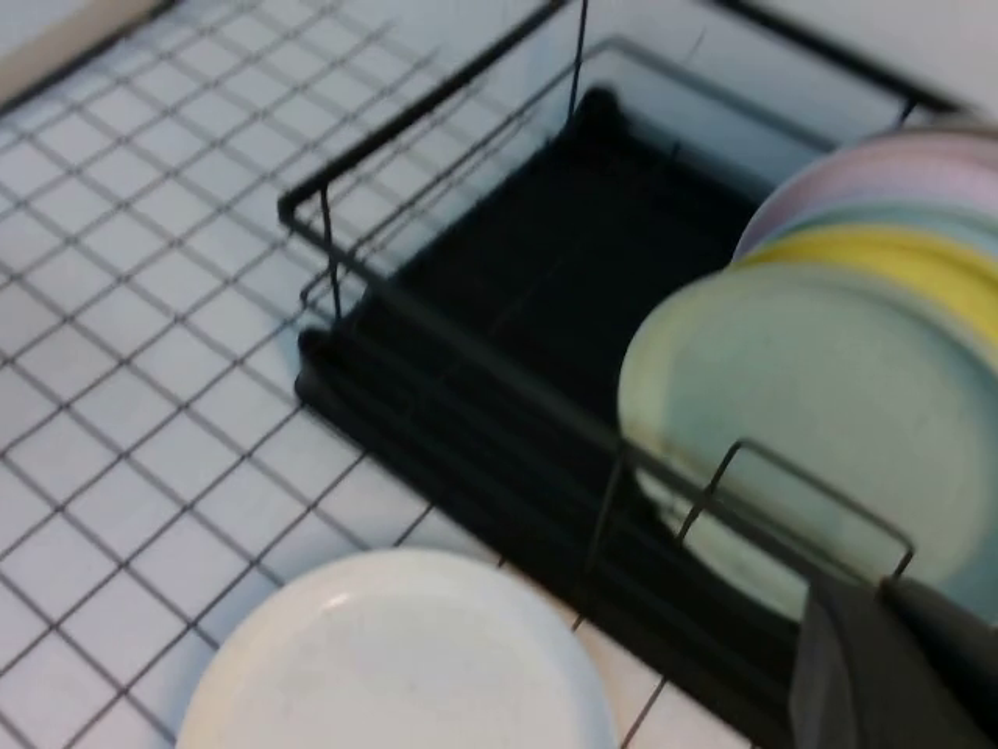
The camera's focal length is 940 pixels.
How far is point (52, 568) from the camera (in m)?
0.420
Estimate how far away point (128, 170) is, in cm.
55.9
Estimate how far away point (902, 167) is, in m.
0.386
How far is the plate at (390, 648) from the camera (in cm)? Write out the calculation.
Real size ≈ 15.4 cm
Edges: (222, 649), (582, 649)
Size in the image = 582 − 222 = 360 px
Distance = focal length × real size ÷ size in the image = 940 × 15.4 ÷ 360 = 40.2 cm
